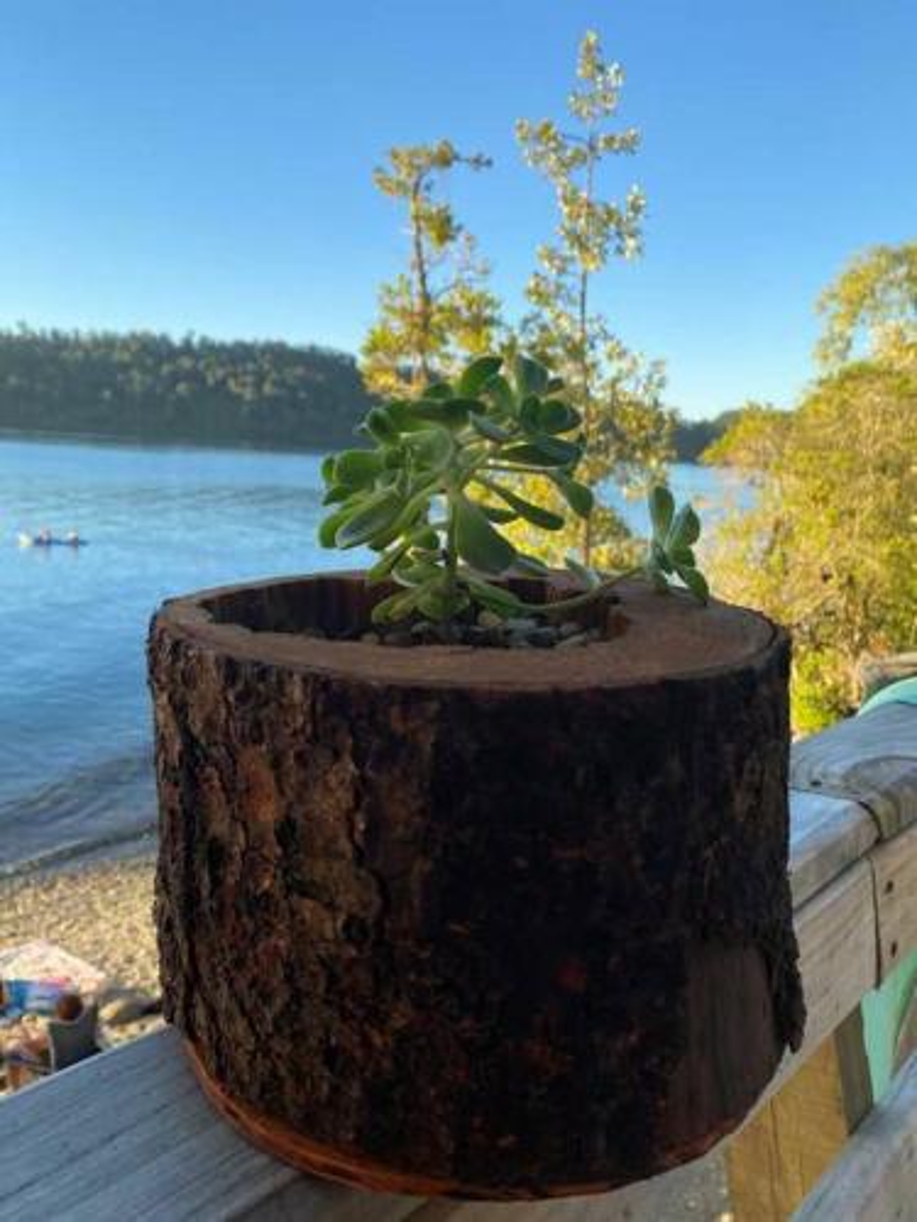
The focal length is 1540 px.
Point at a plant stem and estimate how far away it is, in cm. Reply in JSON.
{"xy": [451, 553], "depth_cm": 50.4}
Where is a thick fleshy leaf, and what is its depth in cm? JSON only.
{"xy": [480, 538], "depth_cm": 49.4}
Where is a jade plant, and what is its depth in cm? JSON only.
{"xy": [473, 499], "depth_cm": 49.9}
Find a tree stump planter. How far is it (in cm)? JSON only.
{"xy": [473, 888], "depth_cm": 41.6}
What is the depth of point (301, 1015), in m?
0.43
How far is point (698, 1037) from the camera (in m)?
0.44
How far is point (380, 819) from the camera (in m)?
0.42
